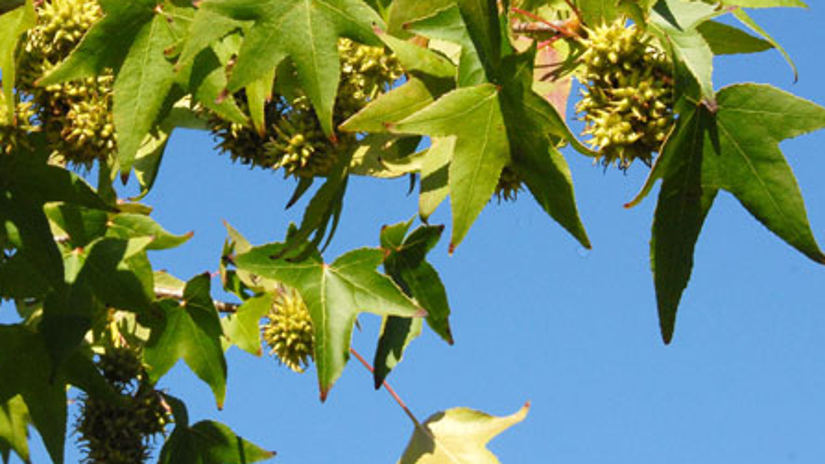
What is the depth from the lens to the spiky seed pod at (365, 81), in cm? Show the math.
Edge pixels: (343, 39), (343, 122)
Physical size parallel to the image plane ≈ 19.0 cm
Size in the image = 122 - 39 = 83 px
Focal length ≈ 1240 px
Distance from the camera = focal length × physical size / size in the image = 1240 × 19.0 / 83 = 283.9 cm
